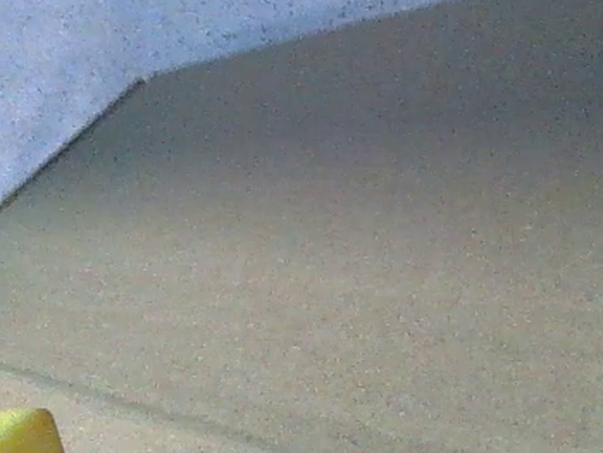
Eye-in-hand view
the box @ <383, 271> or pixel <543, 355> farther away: the box @ <383, 271>
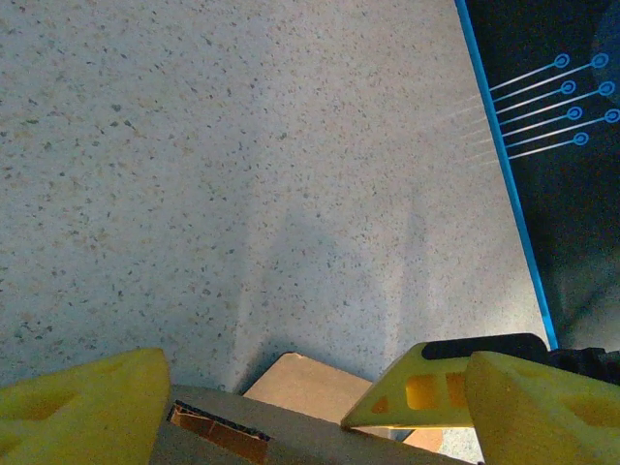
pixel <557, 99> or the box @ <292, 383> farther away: pixel <557, 99>
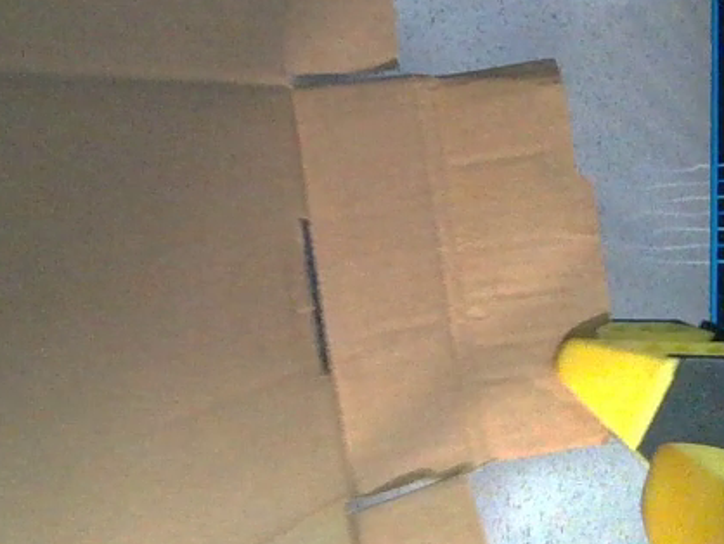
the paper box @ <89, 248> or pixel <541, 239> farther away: pixel <541, 239>
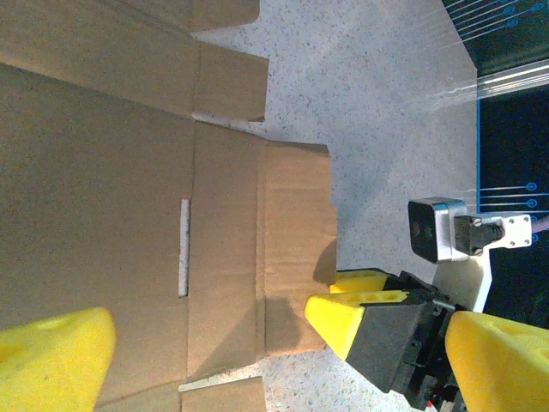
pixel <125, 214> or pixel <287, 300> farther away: pixel <287, 300>
